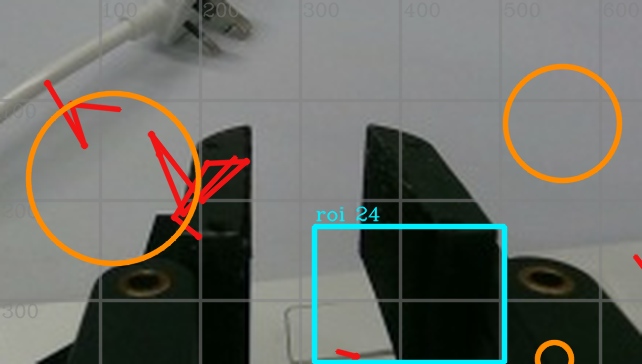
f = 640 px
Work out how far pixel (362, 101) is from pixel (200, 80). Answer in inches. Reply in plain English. Just about 2.5in.
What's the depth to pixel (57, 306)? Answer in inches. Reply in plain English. About 6.0in from the camera.
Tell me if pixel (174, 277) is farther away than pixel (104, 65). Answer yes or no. No.
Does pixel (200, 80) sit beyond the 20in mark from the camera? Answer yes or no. No.
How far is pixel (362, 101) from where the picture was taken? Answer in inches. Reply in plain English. Roughly 9.2in from the viewpoint.
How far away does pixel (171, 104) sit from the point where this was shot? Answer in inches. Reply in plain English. 9.3in, roughly.
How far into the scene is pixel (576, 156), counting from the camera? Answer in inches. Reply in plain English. Around 8.3in.
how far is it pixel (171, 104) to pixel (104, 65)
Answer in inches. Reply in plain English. They're about 1.6in apart.
